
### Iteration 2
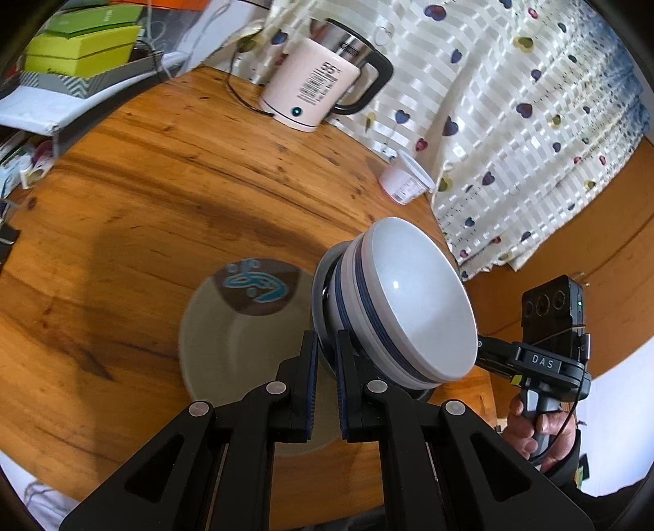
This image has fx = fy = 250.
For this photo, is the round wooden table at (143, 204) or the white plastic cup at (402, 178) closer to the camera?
round wooden table

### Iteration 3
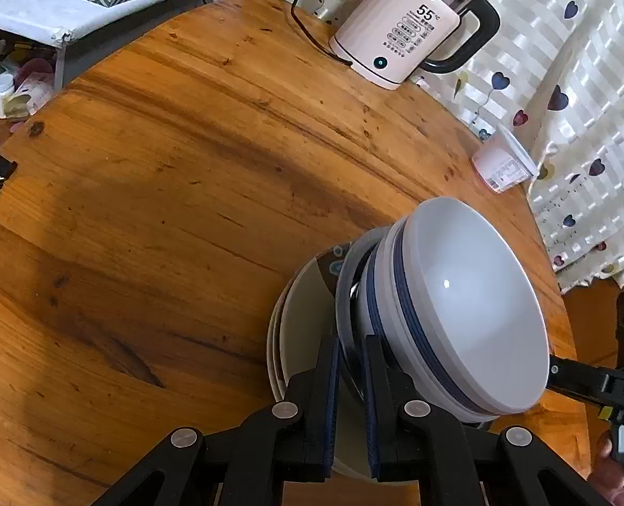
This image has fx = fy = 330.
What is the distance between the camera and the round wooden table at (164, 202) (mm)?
184
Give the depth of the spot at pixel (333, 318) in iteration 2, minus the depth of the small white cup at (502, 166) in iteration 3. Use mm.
-342
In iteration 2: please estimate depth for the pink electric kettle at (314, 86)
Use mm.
367
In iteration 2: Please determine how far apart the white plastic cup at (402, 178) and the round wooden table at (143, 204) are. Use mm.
473
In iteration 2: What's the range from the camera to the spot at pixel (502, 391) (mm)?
811
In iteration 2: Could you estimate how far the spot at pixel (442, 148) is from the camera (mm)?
615
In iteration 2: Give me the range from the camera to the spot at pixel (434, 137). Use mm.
634
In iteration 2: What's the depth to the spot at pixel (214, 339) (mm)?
144
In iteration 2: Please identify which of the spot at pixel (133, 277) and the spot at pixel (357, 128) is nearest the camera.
spot at pixel (133, 277)
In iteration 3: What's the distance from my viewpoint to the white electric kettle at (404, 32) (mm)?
385
